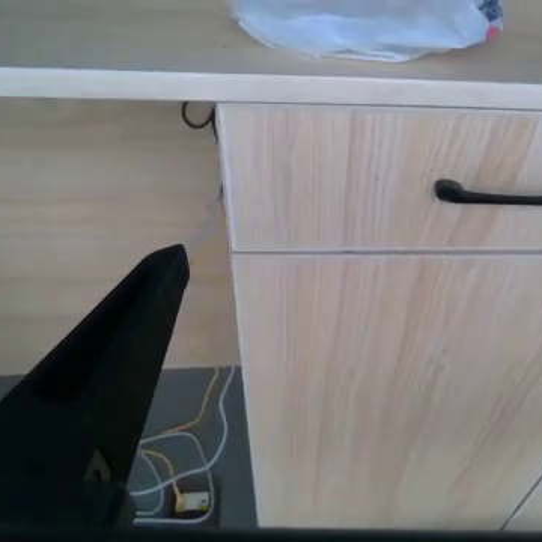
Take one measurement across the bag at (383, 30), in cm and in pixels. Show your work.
Actual size ≈ 17.9 cm
Opposite edges: (246, 30), (499, 30)
Apparent size = 499 − 246 = 253 px
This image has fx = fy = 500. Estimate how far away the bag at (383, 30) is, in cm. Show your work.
Depth = focal length × actual size ÷ apparent size = 500 × 17.9 ÷ 253 = 35.4 cm
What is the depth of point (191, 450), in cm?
110.7
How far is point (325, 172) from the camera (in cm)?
36.6
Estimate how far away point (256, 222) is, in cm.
38.6
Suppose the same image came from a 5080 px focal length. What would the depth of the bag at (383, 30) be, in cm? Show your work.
Depth = focal length × actual size ÷ apparent size = 5080 × 17.9 ÷ 253 = 359.4 cm
